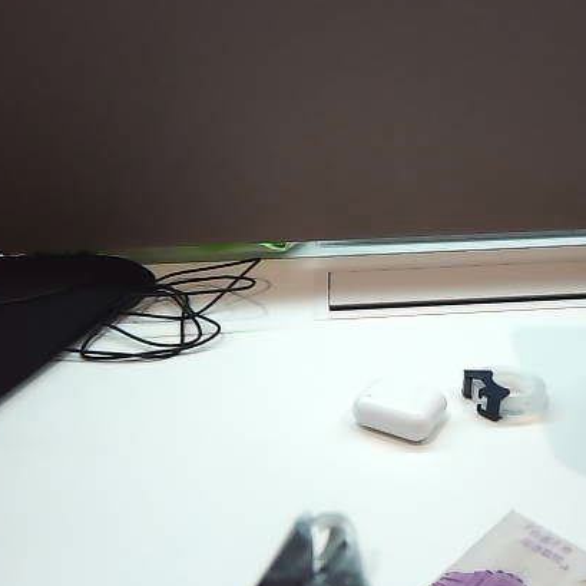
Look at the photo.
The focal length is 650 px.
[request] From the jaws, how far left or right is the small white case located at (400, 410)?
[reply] About 1.8 cm to the right, I think.
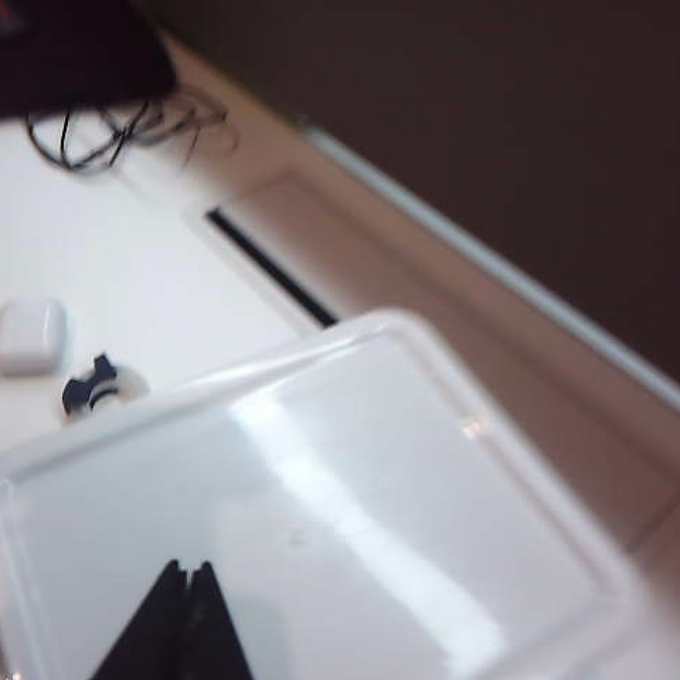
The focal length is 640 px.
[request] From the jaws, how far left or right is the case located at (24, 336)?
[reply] About 14.1 cm to the left, I think.
